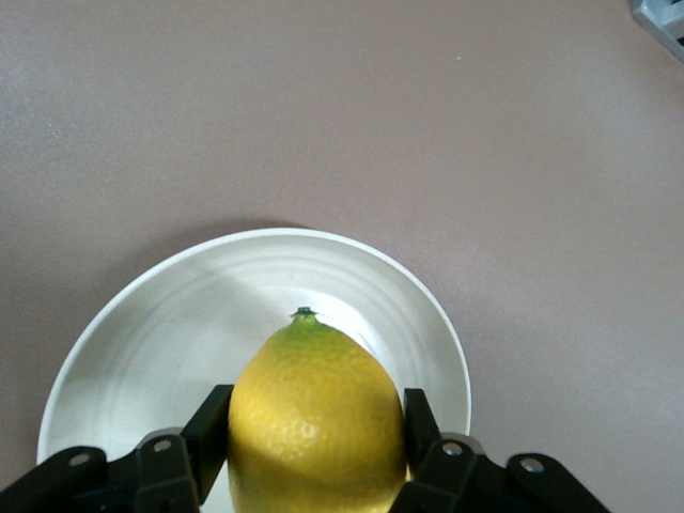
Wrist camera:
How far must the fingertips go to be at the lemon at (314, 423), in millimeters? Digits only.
46

